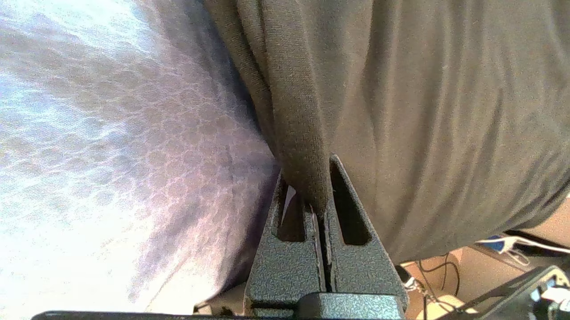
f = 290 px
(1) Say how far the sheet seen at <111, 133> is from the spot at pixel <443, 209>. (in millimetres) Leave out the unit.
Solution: 210
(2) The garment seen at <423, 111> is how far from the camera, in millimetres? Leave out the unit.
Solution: 171
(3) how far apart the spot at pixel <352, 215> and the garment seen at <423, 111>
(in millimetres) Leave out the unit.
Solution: 108
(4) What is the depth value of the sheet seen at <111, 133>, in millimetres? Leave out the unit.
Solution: 99
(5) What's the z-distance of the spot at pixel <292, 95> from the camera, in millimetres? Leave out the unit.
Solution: 95
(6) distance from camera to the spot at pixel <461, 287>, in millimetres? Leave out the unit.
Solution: 1145
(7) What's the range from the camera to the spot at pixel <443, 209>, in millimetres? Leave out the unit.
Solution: 209
